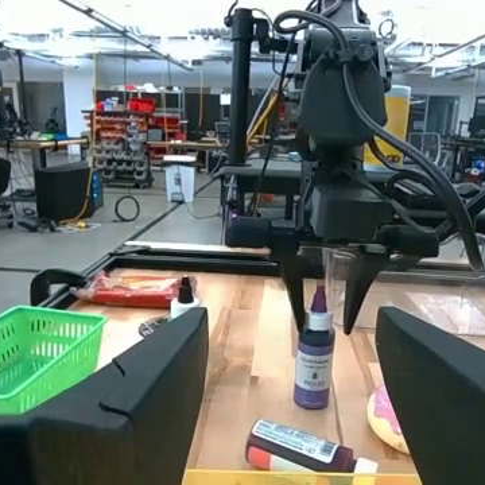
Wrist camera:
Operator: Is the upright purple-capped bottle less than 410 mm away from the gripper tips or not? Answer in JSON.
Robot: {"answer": true}
